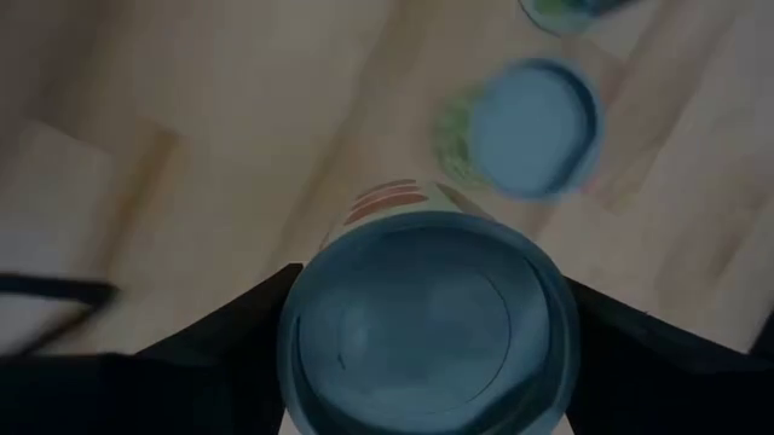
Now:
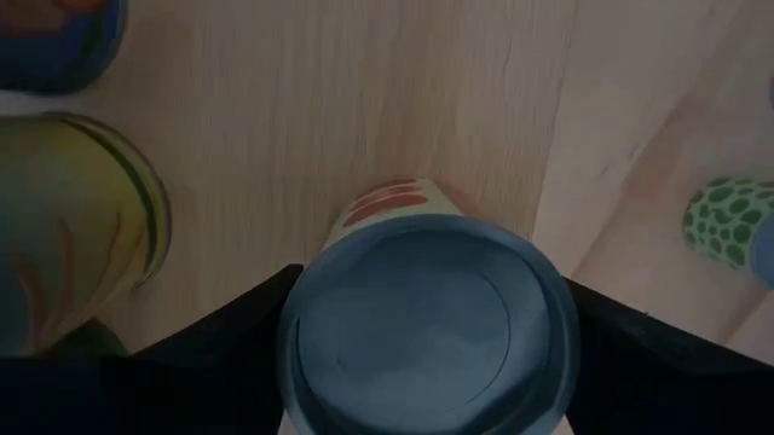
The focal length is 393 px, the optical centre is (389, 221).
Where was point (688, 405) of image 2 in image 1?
on the gripper
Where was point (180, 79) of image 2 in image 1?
out of view
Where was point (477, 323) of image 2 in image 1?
moved
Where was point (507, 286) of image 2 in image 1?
moved
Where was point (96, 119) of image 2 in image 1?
out of view
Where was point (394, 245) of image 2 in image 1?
moved
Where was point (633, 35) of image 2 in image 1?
out of view
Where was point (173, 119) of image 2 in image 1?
out of view
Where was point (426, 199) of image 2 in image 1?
moved
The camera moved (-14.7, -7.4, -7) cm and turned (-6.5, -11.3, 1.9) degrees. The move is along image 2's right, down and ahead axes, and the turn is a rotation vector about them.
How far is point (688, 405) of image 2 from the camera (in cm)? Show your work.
Same point in image 1: it moves with the camera, so can't triangulate
Depth ≈ 5.8 cm
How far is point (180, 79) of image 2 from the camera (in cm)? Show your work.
Same point in image 1: out of view, so can't triangulate
Depth ≈ 12.0 cm
